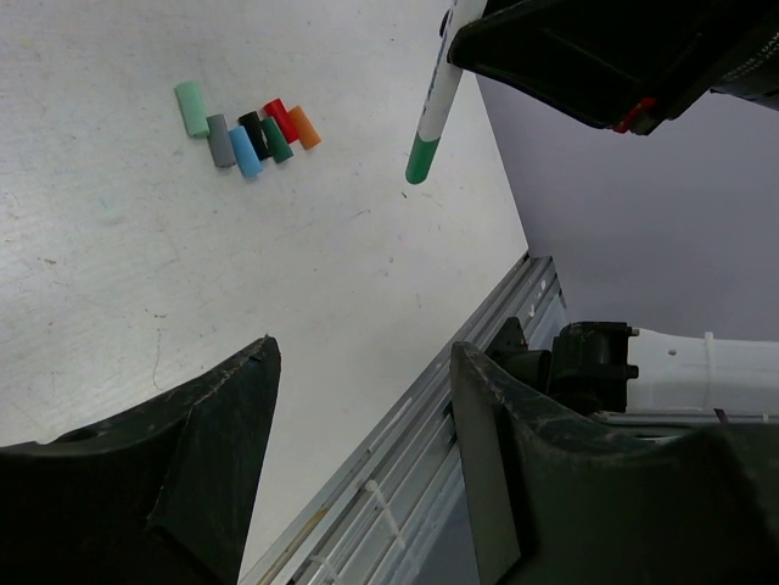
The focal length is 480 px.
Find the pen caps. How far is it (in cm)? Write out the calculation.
Position in the image: (251, 132)
Opposite edges: (246, 115), (268, 157)
Size in pixels = sqrt((268 - 246)^2 + (157 - 115)^2) = 47 px
True size ≈ 3.0 cm
Depth = focal length * true size / size in pixels = 480 * 3.0 / 47 = 30.6 cm
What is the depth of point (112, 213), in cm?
24.4
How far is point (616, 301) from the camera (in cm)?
74.1
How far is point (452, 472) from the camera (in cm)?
46.2
